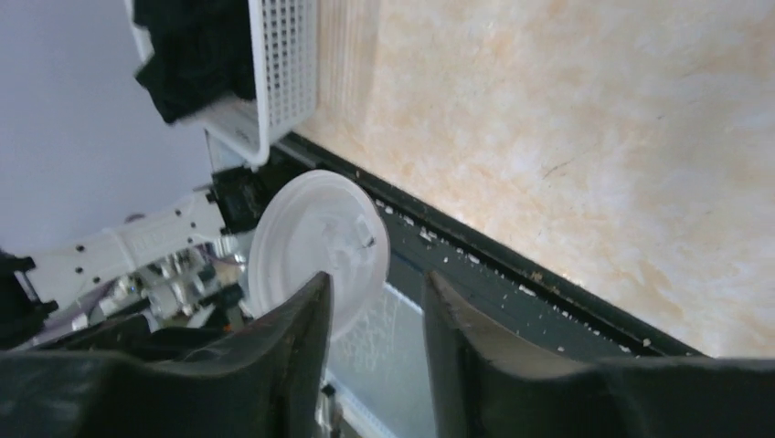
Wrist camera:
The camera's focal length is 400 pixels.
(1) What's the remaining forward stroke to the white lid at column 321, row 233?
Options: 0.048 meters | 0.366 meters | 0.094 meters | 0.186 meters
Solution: 0.048 meters
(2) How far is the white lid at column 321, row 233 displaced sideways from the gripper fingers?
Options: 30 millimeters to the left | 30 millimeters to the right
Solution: 30 millimeters to the left
